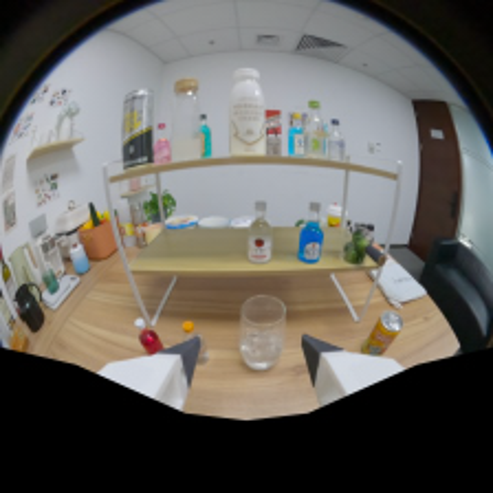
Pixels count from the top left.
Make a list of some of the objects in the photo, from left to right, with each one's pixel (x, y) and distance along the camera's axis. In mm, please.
black tall can: [137, 104], 193 mm
small red bottle: [150, 342], 275 mm
two-tier wooden shelf: [177, 252], 363 mm
glass jar with lid: [185, 119], 218 mm
blue liquor bottle: [205, 133], 318 mm
white bottle: [247, 135], 225 mm
clear liquor bottle: [260, 234], 292 mm
clear drinking glass: [263, 320], 302 mm
blue liquor bottle: [296, 135], 312 mm
blue liquor bottle: [311, 238], 293 mm
clear liquor bottle: [315, 130], 220 mm
white bottle: [335, 144], 317 mm
orange soda can: [388, 326], 236 mm

